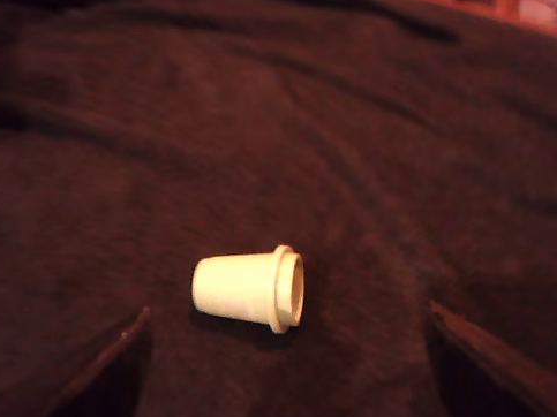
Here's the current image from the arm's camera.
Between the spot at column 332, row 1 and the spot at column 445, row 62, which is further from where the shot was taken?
the spot at column 332, row 1
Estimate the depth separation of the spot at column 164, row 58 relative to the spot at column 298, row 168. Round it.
4 inches
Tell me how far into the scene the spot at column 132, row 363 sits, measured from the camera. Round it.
5 inches
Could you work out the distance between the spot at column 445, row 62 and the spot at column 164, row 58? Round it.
9 inches
